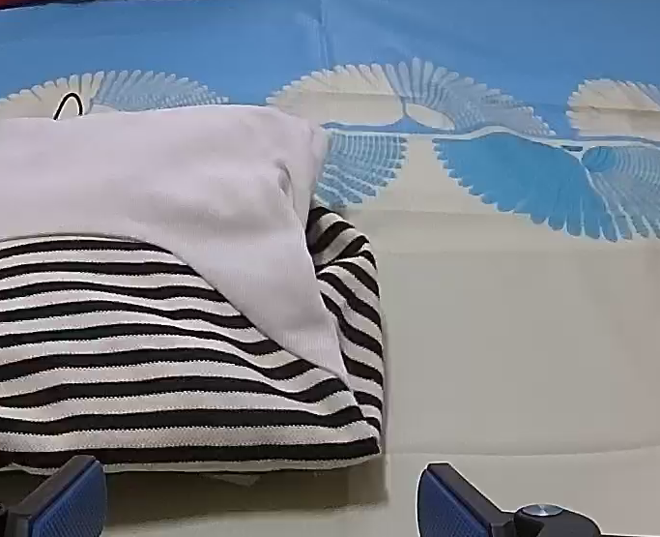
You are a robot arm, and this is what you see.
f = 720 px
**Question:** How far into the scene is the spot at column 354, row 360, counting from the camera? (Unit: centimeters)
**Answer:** about 34.4 cm

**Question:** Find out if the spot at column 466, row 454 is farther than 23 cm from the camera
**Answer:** yes

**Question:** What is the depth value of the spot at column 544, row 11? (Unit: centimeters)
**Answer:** about 93.3 cm

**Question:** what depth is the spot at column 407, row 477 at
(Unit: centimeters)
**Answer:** about 33.5 cm

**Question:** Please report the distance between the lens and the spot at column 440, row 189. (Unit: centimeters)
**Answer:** about 55.0 cm

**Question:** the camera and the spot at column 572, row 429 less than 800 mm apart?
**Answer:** yes

